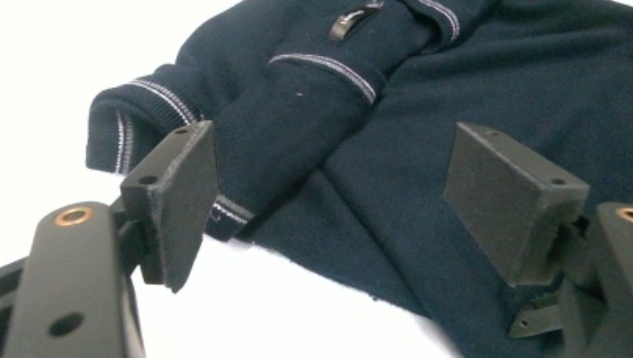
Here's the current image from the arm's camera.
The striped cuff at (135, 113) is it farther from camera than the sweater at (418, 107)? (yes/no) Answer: no
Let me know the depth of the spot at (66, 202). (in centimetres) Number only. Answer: 20.1
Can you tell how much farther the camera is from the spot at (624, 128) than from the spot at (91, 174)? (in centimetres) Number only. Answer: 4.7
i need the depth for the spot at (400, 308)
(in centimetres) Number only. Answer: 19.8
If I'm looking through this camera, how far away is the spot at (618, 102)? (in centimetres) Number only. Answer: 27.1
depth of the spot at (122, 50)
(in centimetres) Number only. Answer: 26.0
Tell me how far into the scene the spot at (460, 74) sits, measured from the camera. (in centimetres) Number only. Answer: 27.9
